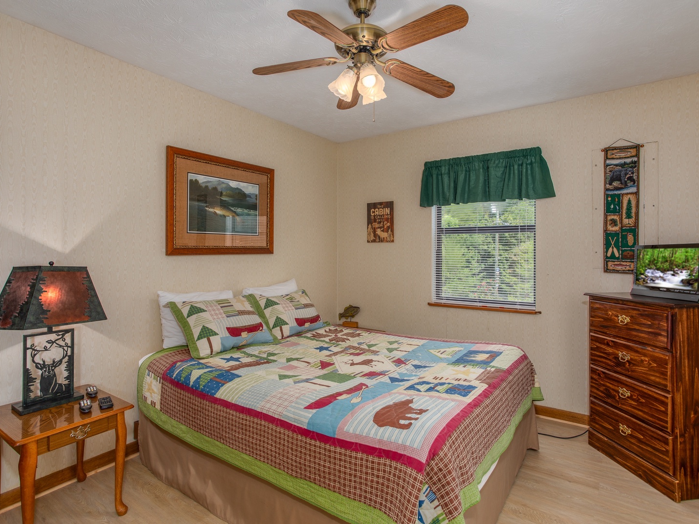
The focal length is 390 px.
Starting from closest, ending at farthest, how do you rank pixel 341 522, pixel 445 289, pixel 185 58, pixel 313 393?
pixel 341 522, pixel 313 393, pixel 185 58, pixel 445 289

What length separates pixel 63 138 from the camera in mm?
2428

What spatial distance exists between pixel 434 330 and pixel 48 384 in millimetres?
2974

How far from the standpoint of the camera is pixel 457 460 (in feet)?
5.00

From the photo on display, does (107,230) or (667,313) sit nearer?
(667,313)

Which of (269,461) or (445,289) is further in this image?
(445,289)

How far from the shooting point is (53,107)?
2388mm

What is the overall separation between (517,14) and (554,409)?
9.62 ft

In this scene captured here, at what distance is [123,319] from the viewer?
2.69 m

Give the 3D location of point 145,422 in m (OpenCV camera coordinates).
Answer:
(-1.32, 1.05, 2.61)

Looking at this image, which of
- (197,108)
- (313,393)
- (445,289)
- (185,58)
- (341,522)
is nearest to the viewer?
(341,522)

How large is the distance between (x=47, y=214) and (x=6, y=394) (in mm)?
1023

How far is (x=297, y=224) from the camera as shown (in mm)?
4021

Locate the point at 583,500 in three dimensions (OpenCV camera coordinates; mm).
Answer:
(1312, 1335, 2151)

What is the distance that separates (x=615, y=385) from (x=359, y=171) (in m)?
3.05

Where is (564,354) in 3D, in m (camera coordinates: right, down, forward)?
(1.78, 0.77, 3.18)

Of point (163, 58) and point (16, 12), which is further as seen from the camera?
point (163, 58)

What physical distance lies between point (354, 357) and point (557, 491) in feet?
4.63

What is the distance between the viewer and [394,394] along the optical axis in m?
1.90

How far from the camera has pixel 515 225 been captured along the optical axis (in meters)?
3.44

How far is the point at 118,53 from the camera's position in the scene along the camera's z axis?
257cm

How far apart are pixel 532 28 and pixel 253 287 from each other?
2.78m

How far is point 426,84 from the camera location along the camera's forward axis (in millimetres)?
2153
